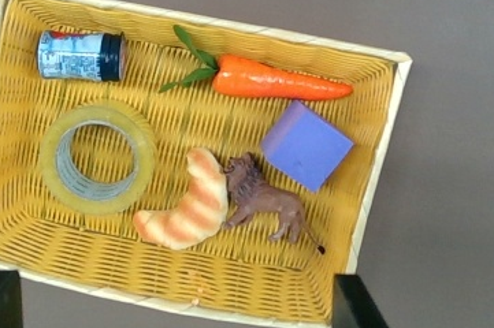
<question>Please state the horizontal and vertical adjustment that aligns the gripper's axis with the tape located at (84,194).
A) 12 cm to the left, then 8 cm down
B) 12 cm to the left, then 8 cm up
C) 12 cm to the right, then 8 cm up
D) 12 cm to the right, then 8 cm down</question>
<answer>A</answer>
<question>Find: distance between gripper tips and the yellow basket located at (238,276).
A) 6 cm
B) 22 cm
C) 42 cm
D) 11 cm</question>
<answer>C</answer>
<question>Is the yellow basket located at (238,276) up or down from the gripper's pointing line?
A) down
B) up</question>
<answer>A</answer>
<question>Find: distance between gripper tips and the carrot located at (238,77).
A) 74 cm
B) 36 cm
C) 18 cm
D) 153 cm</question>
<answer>B</answer>
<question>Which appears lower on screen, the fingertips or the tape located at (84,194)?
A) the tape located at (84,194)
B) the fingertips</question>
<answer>B</answer>
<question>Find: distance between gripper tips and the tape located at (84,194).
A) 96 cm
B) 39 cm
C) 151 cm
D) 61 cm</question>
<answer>B</answer>
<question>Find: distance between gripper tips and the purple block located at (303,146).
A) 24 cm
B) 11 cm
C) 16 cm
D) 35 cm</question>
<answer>D</answer>
